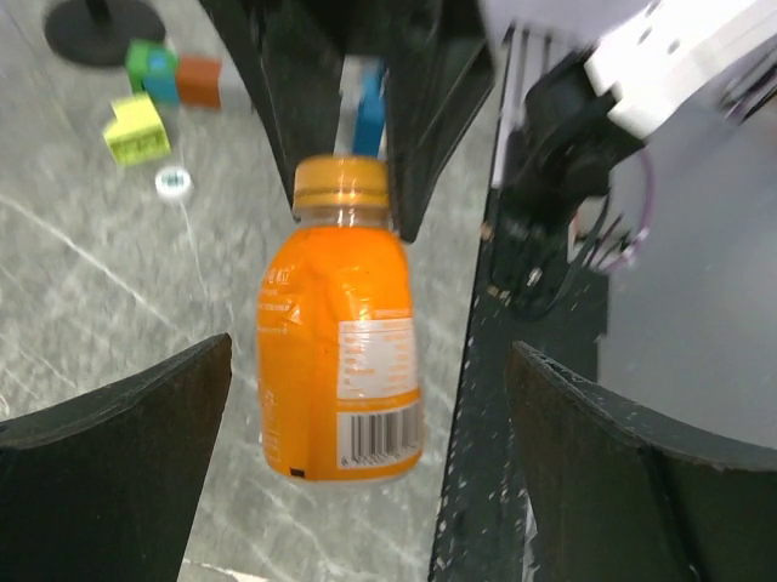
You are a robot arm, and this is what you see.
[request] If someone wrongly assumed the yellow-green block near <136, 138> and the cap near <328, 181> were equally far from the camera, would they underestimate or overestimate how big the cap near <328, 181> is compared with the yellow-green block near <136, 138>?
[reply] overestimate
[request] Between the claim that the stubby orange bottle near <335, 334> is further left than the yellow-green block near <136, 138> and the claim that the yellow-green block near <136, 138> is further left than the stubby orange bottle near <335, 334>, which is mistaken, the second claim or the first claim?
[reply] the first claim
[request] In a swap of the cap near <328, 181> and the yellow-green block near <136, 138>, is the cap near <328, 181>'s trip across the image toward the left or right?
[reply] left
